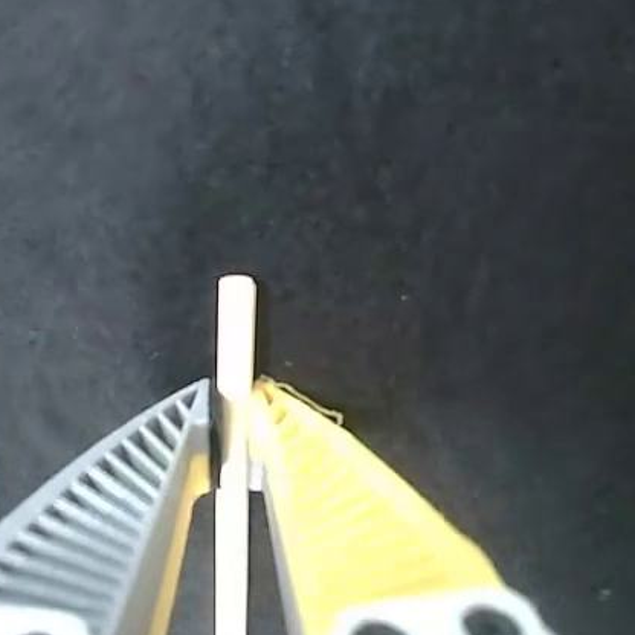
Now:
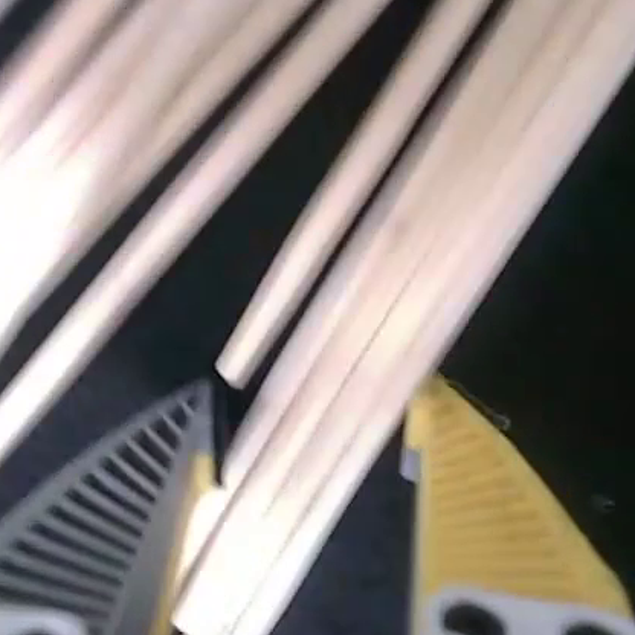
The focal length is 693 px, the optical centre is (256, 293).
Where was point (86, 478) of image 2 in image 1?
on the gripper
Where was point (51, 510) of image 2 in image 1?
on the gripper
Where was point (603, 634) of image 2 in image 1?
on the gripper
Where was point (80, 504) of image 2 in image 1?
on the gripper
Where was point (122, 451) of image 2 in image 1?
on the gripper
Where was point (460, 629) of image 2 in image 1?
on the gripper
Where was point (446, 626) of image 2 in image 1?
on the gripper
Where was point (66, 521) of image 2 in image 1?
on the gripper
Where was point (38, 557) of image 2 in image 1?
on the gripper
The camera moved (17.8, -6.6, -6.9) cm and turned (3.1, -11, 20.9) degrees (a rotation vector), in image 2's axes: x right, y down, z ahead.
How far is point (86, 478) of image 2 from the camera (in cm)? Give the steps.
Same point in image 1: it moves with the camera, so can't triangulate
Estimated depth ≈ 9.9 cm
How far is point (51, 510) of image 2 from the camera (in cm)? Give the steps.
Same point in image 1: it moves with the camera, so can't triangulate
Estimated depth ≈ 9.2 cm
